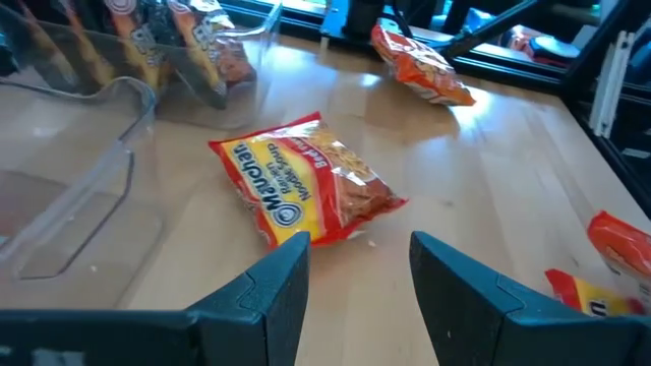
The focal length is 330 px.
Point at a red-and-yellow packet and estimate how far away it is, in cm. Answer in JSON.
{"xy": [310, 189], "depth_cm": 25.9}
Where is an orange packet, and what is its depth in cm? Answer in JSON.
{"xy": [421, 67], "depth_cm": 40.5}
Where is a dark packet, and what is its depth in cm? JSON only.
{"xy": [37, 52], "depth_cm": 30.9}
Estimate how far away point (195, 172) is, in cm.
29.7
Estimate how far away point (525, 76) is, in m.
0.54
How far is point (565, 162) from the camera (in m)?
0.41
